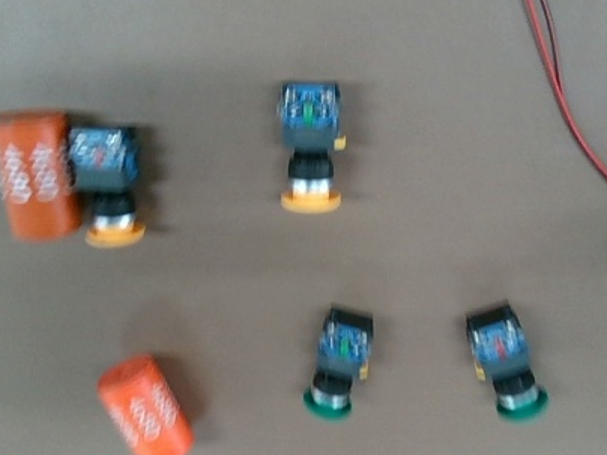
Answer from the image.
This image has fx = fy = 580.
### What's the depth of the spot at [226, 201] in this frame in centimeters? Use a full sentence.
As far as I can tell, the spot at [226, 201] is 41.1 centimeters from the camera.

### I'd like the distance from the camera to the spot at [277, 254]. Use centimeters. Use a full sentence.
From the viewpoint of this photo, the spot at [277, 254] is 41.9 centimeters away.

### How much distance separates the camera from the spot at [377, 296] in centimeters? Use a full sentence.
The spot at [377, 296] is at a depth of 41.9 centimeters.

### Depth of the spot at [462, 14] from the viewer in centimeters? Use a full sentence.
Along the camera's viewing axis, the spot at [462, 14] is 34.6 centimeters out.

